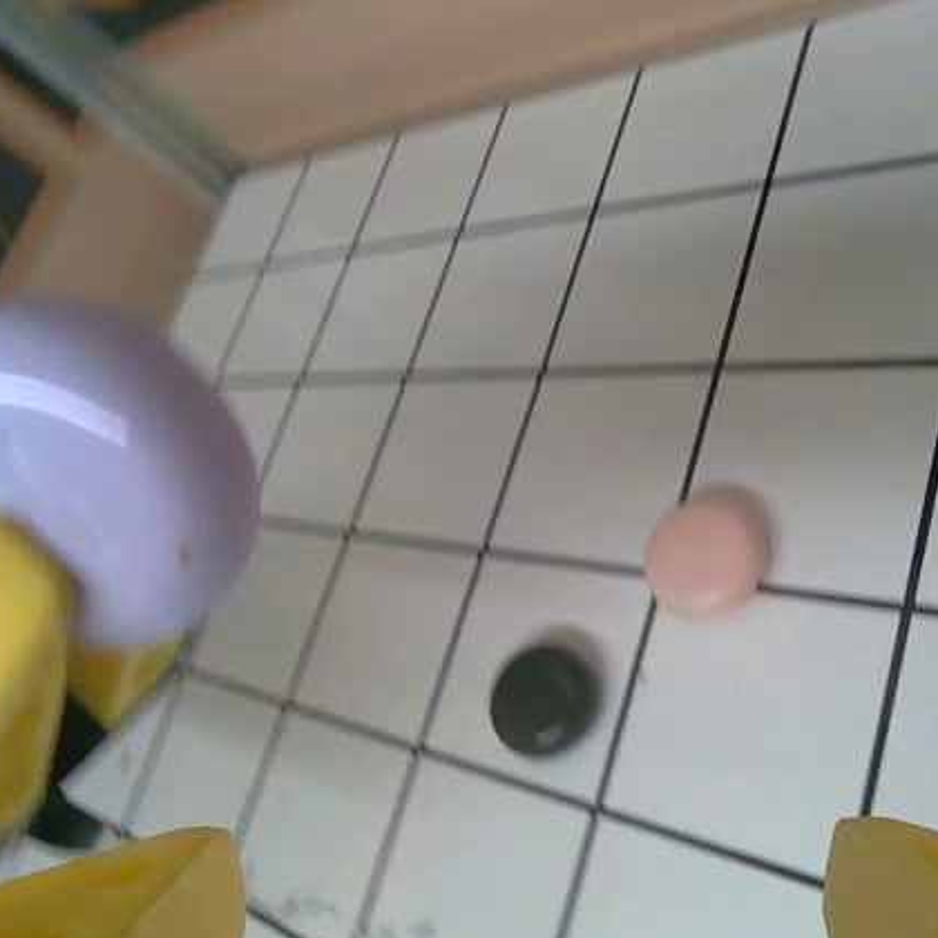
Q: In reach or out of reach: with a 8 inches straight-line reach from the fingertips, is the pink puck at x=709, y=546 within reach?
[1] No
[2] Yes
A: [1]
Q: Quick check: is the gripper on the right side of the black puck at x=546, y=691?
[1] Yes
[2] No
A: [2]
Q: Toward the pink puck at x=709, y=546, does the black puck at x=546, y=691 need to move up or down in the image?
[1] up
[2] down
A: [1]
